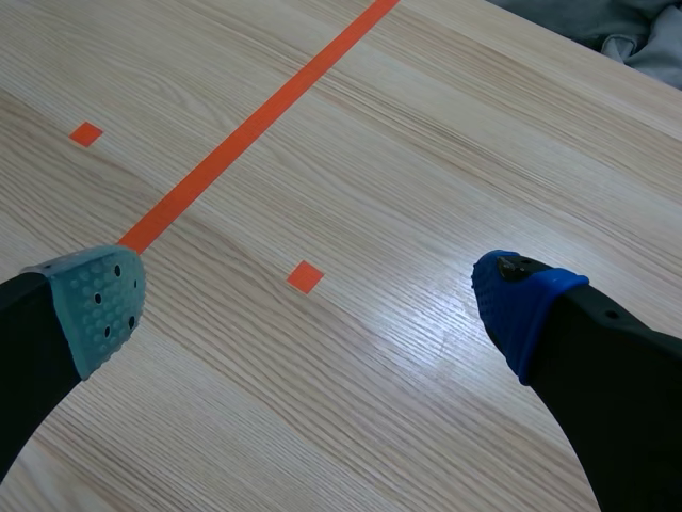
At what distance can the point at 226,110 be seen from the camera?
363mm

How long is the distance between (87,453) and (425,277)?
244 millimetres

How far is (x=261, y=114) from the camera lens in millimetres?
366

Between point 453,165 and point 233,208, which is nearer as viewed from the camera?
point 233,208

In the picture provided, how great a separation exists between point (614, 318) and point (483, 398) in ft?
0.74

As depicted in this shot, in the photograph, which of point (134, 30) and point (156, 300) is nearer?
point (156, 300)

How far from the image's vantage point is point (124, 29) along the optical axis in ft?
1.29

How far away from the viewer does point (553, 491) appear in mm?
260

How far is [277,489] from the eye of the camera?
243mm

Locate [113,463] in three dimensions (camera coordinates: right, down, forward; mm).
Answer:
(-136, 122, 239)

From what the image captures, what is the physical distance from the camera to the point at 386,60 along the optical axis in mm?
414

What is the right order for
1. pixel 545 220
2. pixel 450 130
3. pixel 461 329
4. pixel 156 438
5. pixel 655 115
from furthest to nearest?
1. pixel 655 115
2. pixel 450 130
3. pixel 545 220
4. pixel 461 329
5. pixel 156 438

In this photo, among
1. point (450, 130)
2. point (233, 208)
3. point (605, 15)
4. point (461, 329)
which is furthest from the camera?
point (605, 15)

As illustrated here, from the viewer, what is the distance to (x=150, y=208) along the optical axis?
31.3 centimetres

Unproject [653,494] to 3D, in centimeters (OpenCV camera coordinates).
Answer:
(4.7, 3.7, 6.3)

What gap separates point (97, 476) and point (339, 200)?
241mm

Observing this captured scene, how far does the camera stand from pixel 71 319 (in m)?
0.09

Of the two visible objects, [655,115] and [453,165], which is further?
[655,115]

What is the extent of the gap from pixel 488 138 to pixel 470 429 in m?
0.25

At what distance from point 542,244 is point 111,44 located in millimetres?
425

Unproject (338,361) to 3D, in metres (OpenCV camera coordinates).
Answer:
(-0.006, 0.072, 0.280)

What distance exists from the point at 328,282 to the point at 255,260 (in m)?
0.06

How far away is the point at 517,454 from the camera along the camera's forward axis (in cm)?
26.7
